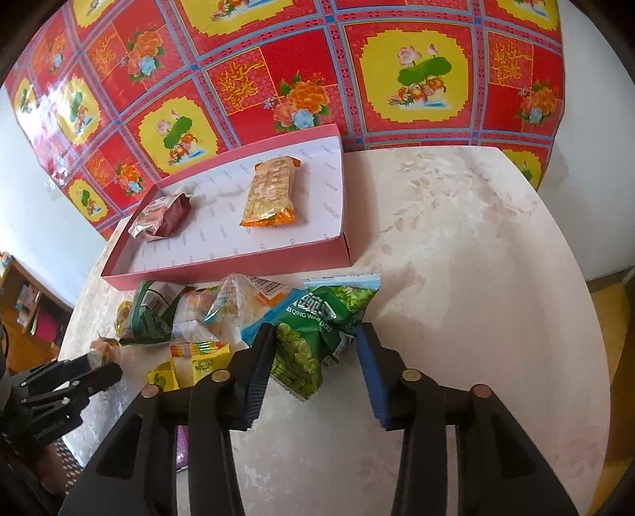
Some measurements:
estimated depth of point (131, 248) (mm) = 253
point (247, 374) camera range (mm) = 77
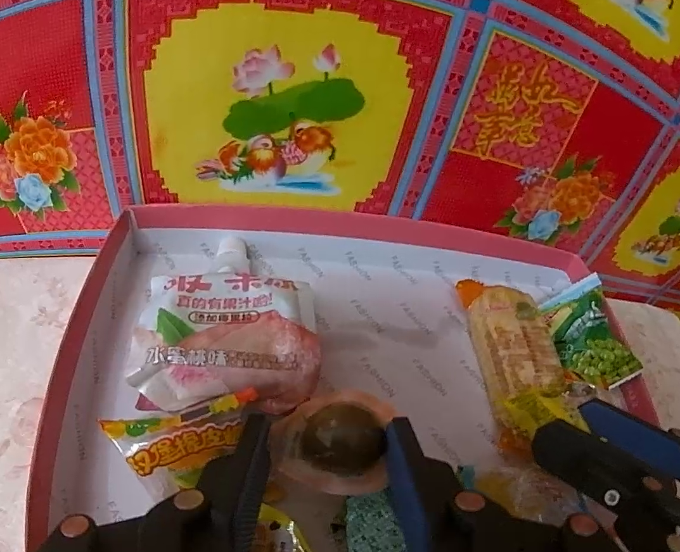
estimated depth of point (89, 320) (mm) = 139
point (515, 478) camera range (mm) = 122
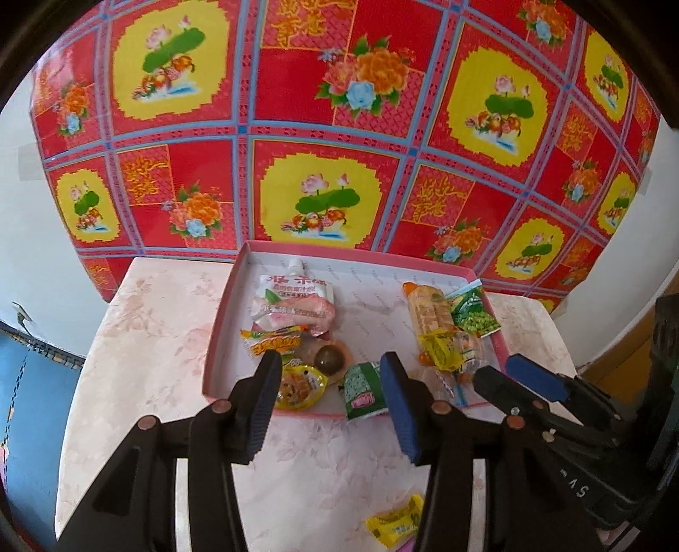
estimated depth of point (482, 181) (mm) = 213
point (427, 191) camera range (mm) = 228
